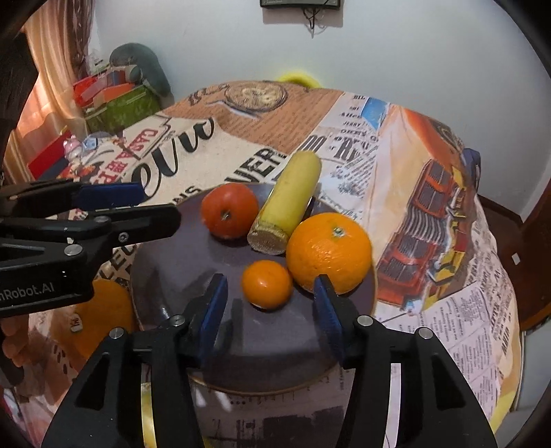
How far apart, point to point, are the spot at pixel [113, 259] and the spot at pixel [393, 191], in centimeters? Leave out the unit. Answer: 31.8
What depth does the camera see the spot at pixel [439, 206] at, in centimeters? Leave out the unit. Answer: 20.8
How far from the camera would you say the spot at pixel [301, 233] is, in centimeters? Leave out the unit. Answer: 14.8
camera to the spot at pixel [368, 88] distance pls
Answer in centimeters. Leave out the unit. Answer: 86.2
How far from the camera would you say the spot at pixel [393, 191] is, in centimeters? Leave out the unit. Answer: 21.7
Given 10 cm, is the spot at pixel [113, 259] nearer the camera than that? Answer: no
